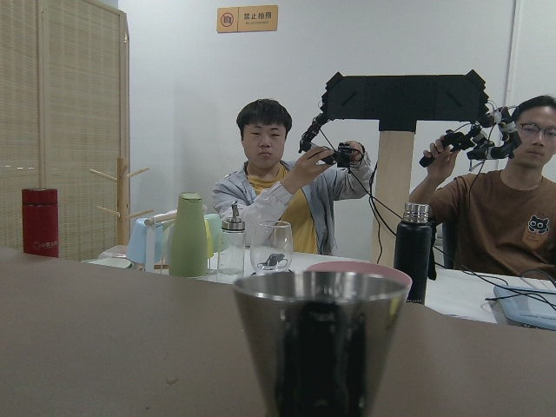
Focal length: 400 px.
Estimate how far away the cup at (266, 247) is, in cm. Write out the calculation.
Actual span: about 7.2 cm
Edge pixels: (250, 247), (292, 247)
Span in pixels = 292 - 250 = 42 px
Depth = focal length * actual span / span in pixels = 400 * 7.2 / 42 = 68.6 cm
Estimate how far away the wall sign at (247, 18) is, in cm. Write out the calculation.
Actual span: about 39.5 cm
Edge pixels: (217, 20), (277, 17)
Span in pixels = sqrt((277 - 217)^2 + (20 - 17)^2) = 60 px
Depth = focal length * actual span / span in pixels = 400 * 39.5 / 60 = 263.3 cm
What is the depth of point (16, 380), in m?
0.359
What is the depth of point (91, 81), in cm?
175.0
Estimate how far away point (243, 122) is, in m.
1.370
